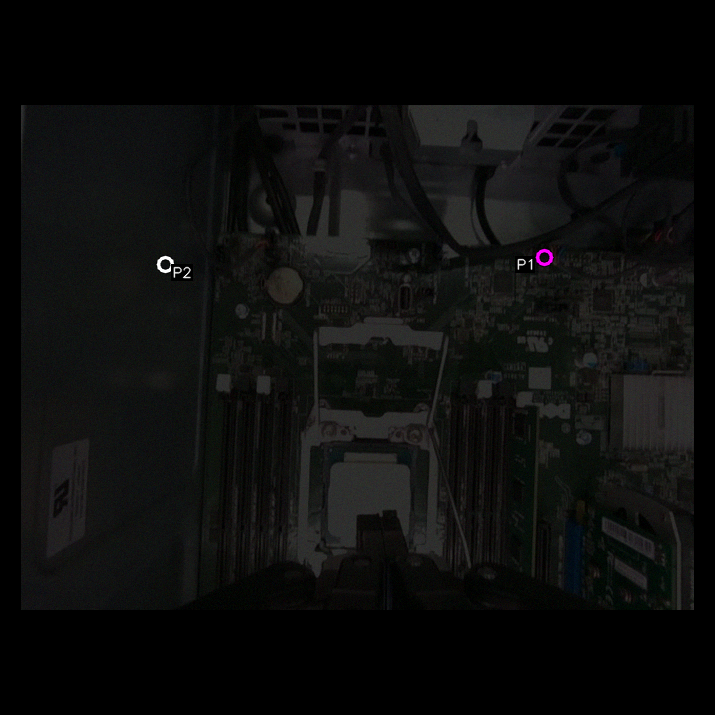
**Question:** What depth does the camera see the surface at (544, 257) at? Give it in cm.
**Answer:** Maybe 23.7 cm.

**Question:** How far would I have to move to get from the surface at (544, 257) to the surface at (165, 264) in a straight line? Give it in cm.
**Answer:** 19.9 cm

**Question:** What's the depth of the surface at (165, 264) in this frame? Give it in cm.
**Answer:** Depth: 17.6 cm.

